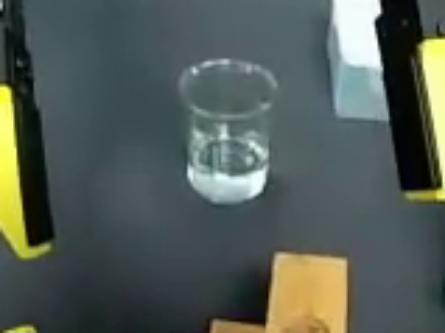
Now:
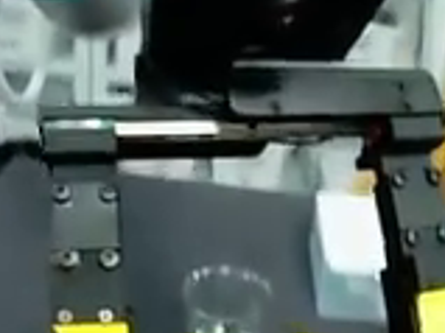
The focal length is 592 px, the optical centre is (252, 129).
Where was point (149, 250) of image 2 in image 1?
[146, 49]
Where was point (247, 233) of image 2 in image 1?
[257, 30]
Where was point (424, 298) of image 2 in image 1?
[429, 47]
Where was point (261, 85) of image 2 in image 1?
out of view
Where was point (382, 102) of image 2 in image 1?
out of view
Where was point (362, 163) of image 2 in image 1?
out of view
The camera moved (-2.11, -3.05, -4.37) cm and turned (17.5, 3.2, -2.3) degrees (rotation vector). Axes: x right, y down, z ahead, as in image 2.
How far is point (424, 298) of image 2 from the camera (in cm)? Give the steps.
Same point in image 1: (429, 47)
Lens distortion: too large to triangulate
Depth ~ 17.1 cm
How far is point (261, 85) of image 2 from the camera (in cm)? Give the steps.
Same point in image 1: out of view, so can't triangulate
Depth ~ 18.2 cm
